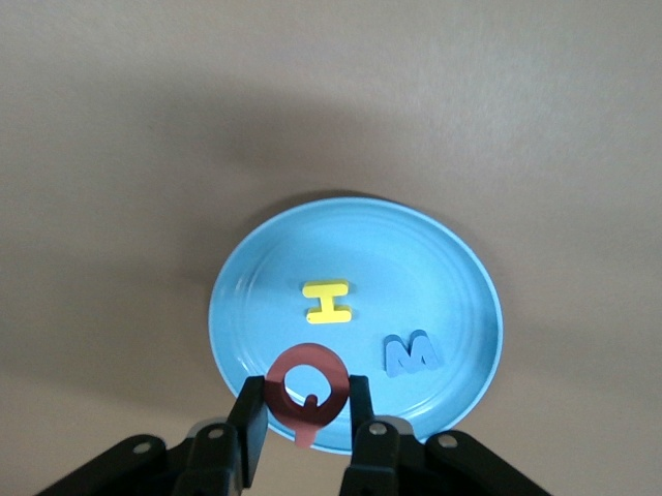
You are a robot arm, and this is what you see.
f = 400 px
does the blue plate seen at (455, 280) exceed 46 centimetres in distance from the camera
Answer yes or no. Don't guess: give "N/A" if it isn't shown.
no
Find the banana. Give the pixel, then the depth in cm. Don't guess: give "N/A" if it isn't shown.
N/A
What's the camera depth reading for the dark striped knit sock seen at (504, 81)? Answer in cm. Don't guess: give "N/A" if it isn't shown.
N/A
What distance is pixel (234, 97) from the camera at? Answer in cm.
25.0
